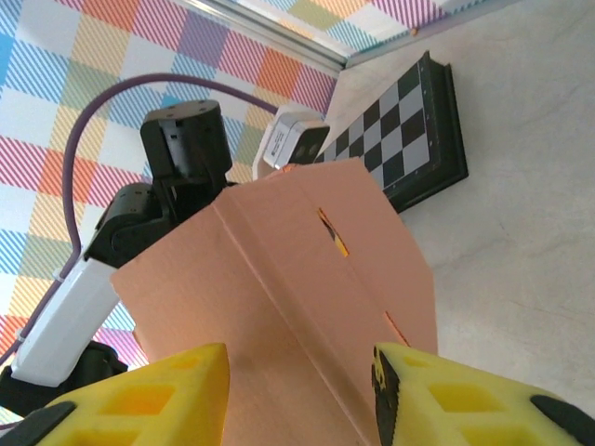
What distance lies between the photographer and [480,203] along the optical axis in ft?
1.291

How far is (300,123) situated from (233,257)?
0.576 feet

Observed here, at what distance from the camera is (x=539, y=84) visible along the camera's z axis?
363 millimetres

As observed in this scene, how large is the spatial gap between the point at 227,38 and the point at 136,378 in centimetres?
82.6

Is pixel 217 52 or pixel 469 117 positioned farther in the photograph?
pixel 217 52

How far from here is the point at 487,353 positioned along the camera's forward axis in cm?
34.4

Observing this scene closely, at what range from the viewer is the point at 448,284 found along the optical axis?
1.329 feet

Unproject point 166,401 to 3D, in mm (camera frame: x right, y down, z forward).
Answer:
(-24, 34, 70)

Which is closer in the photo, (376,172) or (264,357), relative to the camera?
(264,357)

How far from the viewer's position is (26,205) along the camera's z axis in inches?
27.60

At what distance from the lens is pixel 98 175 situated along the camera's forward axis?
0.736 m

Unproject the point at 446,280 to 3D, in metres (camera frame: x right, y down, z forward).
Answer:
(0.173, 0.063, 0.409)

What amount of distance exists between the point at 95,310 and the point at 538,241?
0.428m

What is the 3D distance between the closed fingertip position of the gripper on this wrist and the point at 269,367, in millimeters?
15

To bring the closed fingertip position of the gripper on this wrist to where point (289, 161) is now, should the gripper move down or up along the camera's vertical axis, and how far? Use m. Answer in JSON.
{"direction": "up", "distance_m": 0.081}

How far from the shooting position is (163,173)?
1.046 feet

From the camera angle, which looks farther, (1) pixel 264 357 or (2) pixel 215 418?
(1) pixel 264 357

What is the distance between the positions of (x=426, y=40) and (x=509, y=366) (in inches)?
18.57

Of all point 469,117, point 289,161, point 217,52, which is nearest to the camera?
point 289,161

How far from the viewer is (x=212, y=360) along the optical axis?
7.9cm

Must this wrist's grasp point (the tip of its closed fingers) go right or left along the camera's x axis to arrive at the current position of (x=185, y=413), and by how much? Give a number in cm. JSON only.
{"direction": "left", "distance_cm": 2.0}

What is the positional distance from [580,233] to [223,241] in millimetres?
321

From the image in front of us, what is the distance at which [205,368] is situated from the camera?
0.248ft

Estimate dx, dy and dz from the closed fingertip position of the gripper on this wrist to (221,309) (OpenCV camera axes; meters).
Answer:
(-0.022, -0.010, 0.014)

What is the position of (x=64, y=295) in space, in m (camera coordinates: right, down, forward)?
(-0.221, 0.069, 0.350)

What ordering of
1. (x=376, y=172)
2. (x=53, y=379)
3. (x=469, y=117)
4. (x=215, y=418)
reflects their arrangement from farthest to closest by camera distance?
1. (x=376, y=172)
2. (x=469, y=117)
3. (x=53, y=379)
4. (x=215, y=418)

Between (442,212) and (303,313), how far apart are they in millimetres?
382
